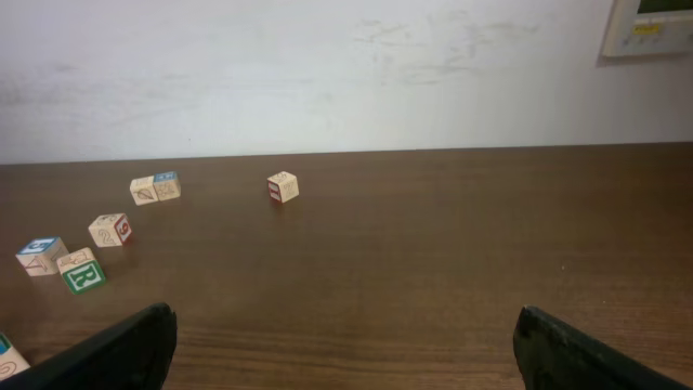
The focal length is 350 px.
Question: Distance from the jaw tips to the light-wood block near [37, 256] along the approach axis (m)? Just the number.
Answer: 0.240

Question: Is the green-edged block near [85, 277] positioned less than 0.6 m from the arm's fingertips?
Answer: yep

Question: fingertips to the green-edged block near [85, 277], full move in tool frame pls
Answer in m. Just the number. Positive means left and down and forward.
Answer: (0.269, 0.157, 0.217)

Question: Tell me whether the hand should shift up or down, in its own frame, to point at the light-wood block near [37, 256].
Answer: down

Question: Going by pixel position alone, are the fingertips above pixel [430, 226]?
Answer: nope

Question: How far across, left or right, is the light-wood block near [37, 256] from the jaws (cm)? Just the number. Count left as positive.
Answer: 33.2

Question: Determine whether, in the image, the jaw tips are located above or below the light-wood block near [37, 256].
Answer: below

